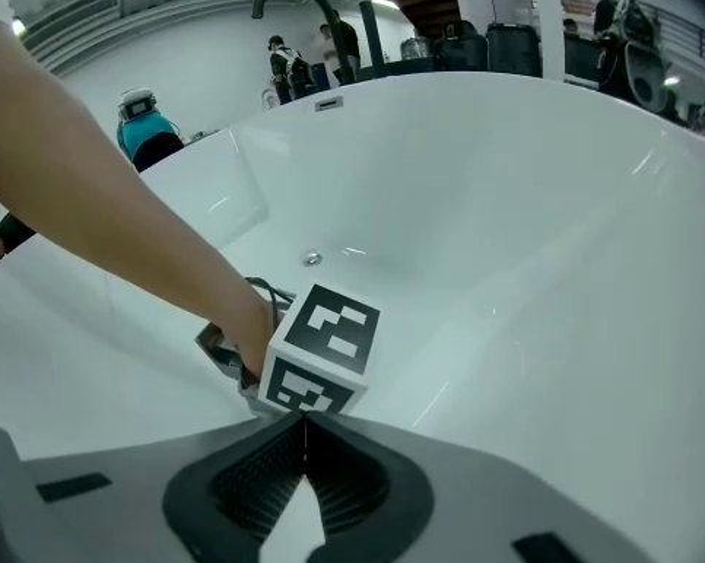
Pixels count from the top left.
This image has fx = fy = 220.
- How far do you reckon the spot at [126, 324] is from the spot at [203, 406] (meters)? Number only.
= 0.487
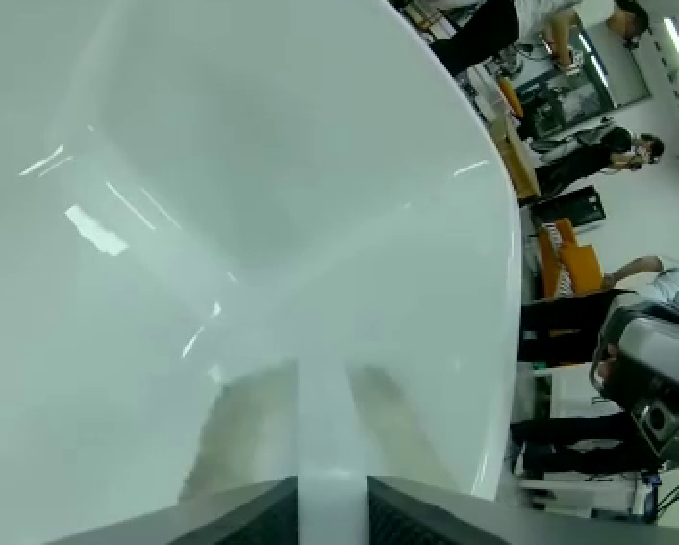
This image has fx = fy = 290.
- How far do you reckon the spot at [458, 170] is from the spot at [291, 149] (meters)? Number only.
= 0.239
